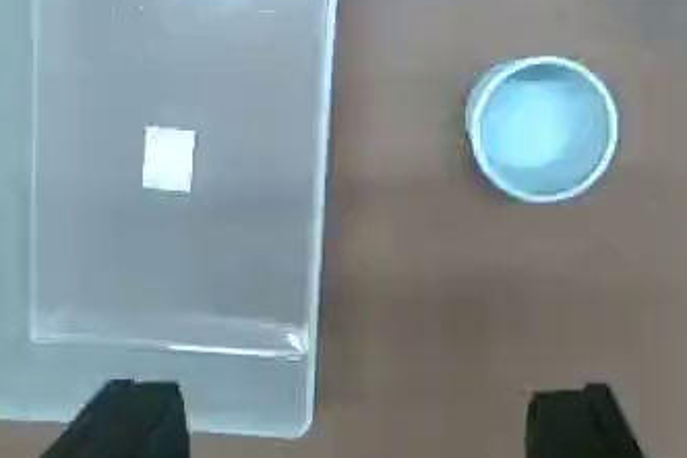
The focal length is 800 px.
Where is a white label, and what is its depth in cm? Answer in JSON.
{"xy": [170, 148], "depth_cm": 58.6}
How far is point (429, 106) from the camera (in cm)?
58.6
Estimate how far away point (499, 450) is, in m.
0.621
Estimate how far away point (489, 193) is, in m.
0.595
